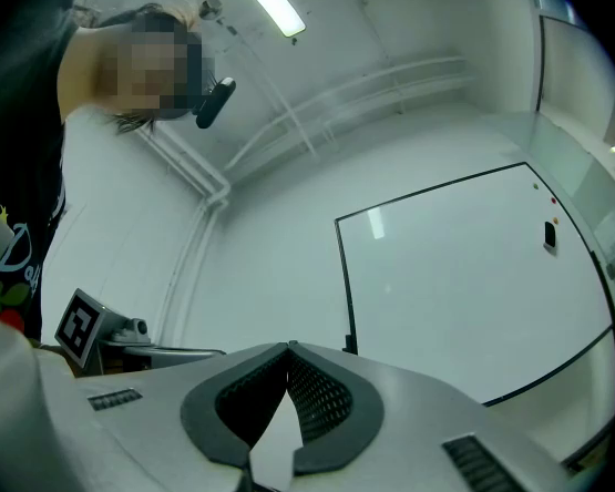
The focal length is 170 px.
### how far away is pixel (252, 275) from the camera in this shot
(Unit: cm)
136.1 centimetres

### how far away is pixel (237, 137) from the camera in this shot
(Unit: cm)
186.8 centimetres

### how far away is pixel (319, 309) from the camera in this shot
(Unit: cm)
97.3 centimetres

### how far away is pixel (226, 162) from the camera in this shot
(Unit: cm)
208.9 centimetres

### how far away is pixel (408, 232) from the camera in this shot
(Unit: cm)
61.5 centimetres

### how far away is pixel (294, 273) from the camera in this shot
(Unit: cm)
118.8 centimetres

